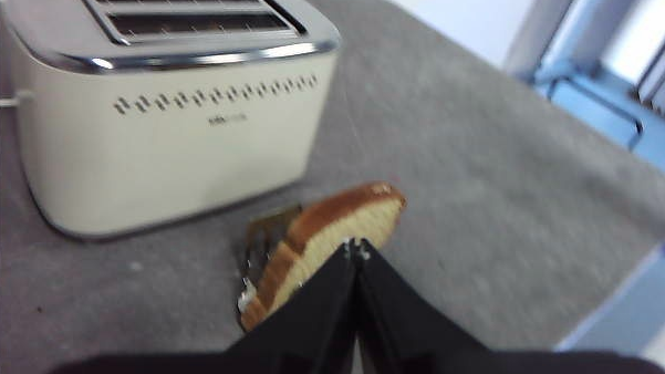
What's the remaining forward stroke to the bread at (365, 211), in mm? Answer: 187 mm
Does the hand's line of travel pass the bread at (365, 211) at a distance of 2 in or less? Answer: nope
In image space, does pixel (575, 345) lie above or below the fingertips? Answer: below
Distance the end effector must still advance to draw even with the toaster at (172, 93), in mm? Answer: 237 mm
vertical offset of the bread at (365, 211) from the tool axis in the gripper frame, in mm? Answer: 82 mm down
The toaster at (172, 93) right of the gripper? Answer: nope
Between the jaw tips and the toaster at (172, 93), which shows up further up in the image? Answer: the toaster at (172, 93)
